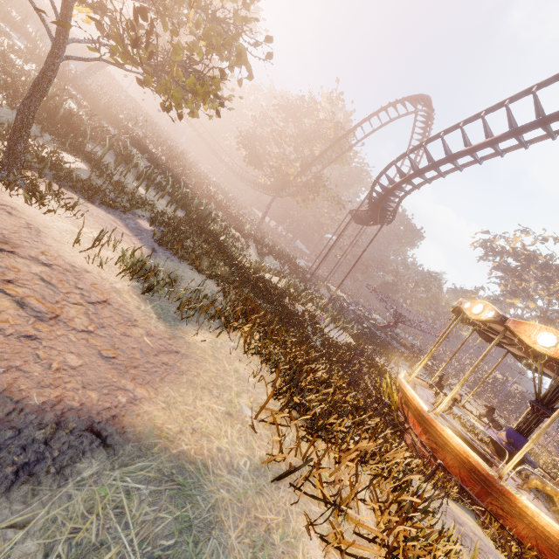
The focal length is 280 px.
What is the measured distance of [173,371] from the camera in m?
3.28

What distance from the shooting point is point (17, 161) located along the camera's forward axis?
493 centimetres

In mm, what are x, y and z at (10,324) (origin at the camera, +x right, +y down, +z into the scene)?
(-2427, 405, 2518)

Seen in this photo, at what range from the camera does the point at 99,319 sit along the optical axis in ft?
10.9

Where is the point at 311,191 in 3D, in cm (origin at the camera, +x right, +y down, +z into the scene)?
(455, -1253, 3991)

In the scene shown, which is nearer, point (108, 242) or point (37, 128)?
point (108, 242)

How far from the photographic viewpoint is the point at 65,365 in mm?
2494

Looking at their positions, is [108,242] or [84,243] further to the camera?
[108,242]

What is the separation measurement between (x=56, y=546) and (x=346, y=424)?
451cm

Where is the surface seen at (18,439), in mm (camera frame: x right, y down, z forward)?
(-1682, 1034, 1803)

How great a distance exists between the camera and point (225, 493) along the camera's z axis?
7.65 feet

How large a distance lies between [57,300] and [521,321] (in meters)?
10.2

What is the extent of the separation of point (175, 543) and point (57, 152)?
9.22 metres

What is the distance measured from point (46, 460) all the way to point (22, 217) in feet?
13.5

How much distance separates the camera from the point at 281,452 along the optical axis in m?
3.12

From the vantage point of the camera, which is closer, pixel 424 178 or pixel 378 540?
pixel 378 540

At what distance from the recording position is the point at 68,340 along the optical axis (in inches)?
109

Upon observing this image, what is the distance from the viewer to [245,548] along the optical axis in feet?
6.70

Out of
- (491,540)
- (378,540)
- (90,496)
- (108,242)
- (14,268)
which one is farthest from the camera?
(491,540)

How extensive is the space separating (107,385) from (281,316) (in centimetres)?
837

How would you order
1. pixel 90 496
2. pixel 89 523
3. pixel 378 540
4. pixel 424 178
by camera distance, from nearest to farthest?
pixel 89 523, pixel 90 496, pixel 378 540, pixel 424 178

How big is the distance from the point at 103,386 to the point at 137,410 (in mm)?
381

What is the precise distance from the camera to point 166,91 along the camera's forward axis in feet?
15.0
